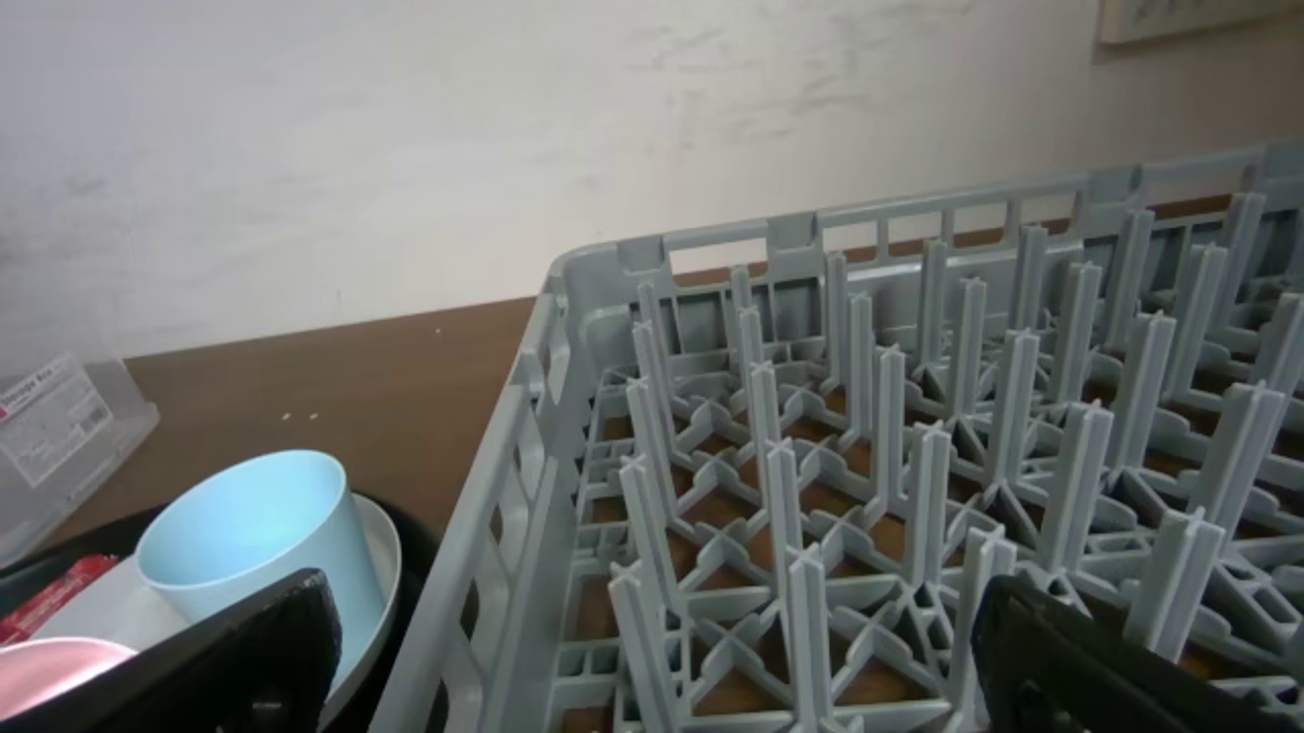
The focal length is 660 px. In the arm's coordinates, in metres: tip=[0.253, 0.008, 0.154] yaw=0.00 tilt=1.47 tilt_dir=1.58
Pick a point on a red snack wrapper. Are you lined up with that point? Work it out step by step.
Red snack wrapper: pixel (74, 581)
Spot straight below the gripper: below the picture
Gap right in the picture ≈ -0.355 m
Gap up in the picture ≈ 0.192 m
Picture right, in the arm's axes = (cos(yaw), sin(yaw)) = (cos(0.00), sin(0.00)) = (1.000, 0.000)
Picture up, in the arm's axes = (-sin(yaw), cos(yaw)) = (0.000, 1.000)
Move = gap right * picture right + gap up * picture up = -0.355 * (1.000, 0.000) + 0.192 * (0.000, 1.000) = (-0.355, 0.192) m
New position = tip + move = (0.253, 0.008) + (-0.355, 0.192) = (-0.102, 0.200) m
Length of the move = sqrt((-0.355)^2 + 0.192^2) = 0.404 m
Lined up (within 0.02 m)? 0.404 >= 0.02, so no
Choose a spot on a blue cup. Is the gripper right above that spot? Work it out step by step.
Blue cup: pixel (265, 522)
Spot straight below the gripper: below the picture
Gap right in the picture ≈ -0.181 m
Gap up in the picture ≈ 0.144 m
Picture right, in the arm's axes = (cos(yaw), sin(yaw)) = (cos(0.00), sin(0.00)) = (1.000, 0.000)
Picture up, in the arm's axes = (-sin(yaw), cos(yaw)) = (0.000, 1.000)
Move = gap right * picture right + gap up * picture up = -0.181 * (1.000, 0.000) + 0.144 * (0.000, 1.000) = (-0.181, 0.144) m
New position = tip + move = (0.253, 0.008) + (-0.181, 0.144) = (0.072, 0.152) m
Length of the move = sqrt((-0.181)^2 + 0.144^2) = 0.231 m
Lined up (within 0.02 m)? 0.231 >= 0.02, so no
